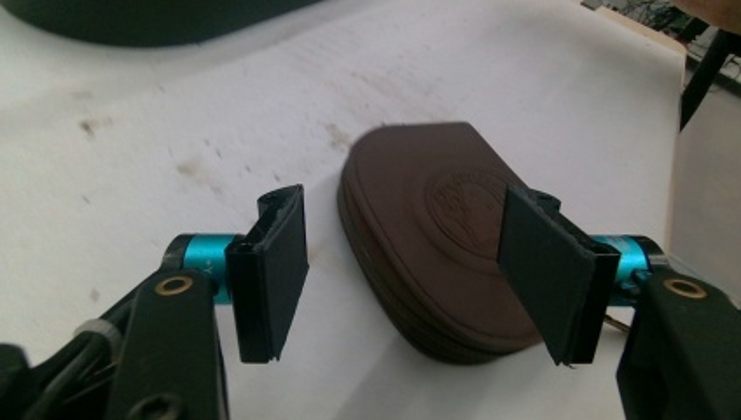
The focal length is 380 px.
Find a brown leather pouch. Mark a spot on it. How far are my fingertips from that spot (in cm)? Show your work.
Where the fingertips would meet: at (403, 235), depth ≈ 11.4 cm
Brown leather pouch: at (425, 174), depth ≈ 16.1 cm
Ahead = object depth - fingertip depth = 16.1 - 11.4 = 4.7 cm
Right of the fingertips ≈ 1.4 cm
Down from the fingertips ≈ -2.3 cm
Distance = √(ahead² + right² + down²) = √(4.7² + 1.4² + (-2.3)²) = 5.4 cm
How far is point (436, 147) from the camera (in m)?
0.174
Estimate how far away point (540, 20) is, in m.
0.380
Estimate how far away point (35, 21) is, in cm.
20.2
